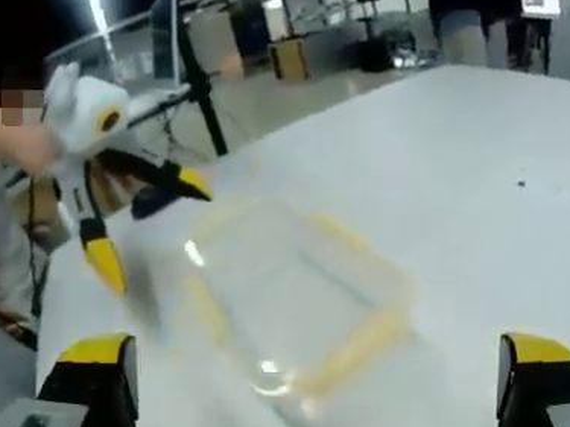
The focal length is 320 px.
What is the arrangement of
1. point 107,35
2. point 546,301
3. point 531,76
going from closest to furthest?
point 546,301 < point 531,76 < point 107,35

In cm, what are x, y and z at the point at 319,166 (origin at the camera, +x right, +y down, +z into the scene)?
(5.3, -7.2, 48.6)

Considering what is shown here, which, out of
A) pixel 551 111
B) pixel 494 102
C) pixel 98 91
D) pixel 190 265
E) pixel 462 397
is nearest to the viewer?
pixel 462 397

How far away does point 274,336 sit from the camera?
0.827ft

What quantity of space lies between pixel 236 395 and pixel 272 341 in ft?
0.183

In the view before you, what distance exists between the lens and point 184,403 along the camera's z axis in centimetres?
21.4

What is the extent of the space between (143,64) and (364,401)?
5.028 metres

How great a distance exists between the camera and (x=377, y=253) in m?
0.299

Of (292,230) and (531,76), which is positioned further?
(531,76)

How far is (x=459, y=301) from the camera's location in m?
0.222

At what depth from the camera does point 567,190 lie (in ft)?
0.879

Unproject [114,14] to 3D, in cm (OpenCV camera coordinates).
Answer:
(-264.1, -286.7, 364.4)

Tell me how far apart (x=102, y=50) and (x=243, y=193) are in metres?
4.994

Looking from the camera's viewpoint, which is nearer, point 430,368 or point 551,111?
point 430,368

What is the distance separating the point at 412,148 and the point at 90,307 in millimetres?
503

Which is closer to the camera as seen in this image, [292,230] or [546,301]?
[546,301]

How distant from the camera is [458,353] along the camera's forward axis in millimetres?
187

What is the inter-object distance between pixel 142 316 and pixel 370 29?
481.7cm

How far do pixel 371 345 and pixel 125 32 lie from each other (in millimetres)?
5186

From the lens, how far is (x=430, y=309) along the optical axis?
0.745ft

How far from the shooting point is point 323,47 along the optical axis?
4162mm

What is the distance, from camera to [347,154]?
0.497m

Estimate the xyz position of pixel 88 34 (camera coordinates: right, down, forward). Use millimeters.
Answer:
(-3097, -2625, 3699)
